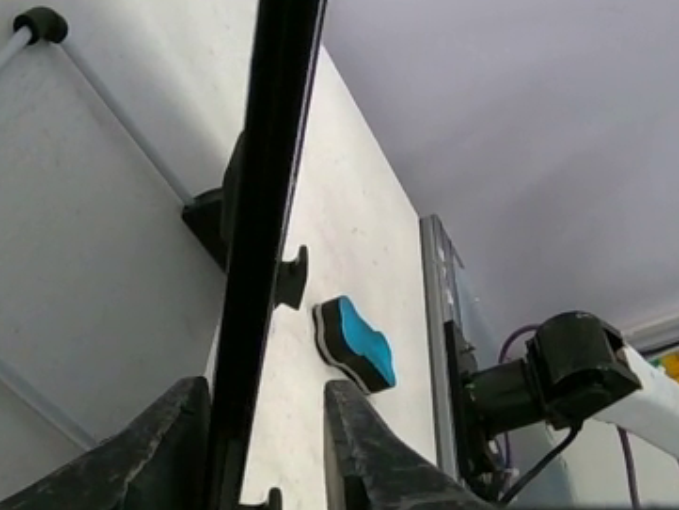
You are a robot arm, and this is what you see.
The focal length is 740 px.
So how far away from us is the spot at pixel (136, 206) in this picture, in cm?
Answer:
around 30.5 cm
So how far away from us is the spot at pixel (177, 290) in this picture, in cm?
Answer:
around 30.9 cm
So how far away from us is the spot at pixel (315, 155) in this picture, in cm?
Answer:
around 57.6 cm
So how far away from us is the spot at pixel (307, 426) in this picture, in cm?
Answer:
around 37.3 cm
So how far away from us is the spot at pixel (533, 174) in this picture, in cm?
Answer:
around 88.5 cm
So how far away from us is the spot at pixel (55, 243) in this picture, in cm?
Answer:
around 24.7 cm
